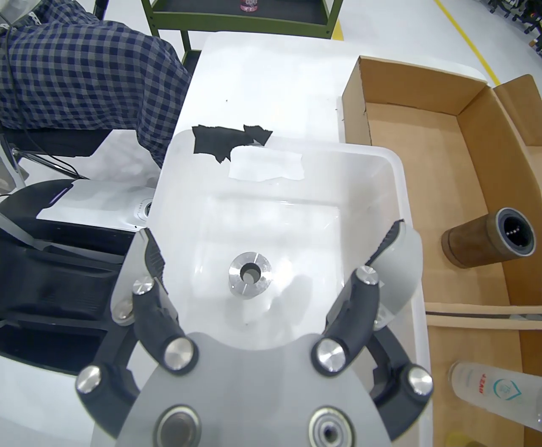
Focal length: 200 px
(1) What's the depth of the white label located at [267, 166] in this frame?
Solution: Approximately 20.2 cm.
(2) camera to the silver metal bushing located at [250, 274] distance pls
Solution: The camera is 18.6 cm from the silver metal bushing located at [250, 274].
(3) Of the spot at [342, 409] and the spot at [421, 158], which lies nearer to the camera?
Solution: Looks like the spot at [342, 409].
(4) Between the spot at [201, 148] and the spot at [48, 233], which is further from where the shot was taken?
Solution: The spot at [48, 233] is deeper.
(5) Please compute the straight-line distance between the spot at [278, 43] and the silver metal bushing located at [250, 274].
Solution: approx 44.5 cm
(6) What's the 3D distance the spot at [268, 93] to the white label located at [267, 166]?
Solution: Approximately 20.5 cm.
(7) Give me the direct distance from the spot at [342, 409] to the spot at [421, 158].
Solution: The distance is about 34.9 cm.
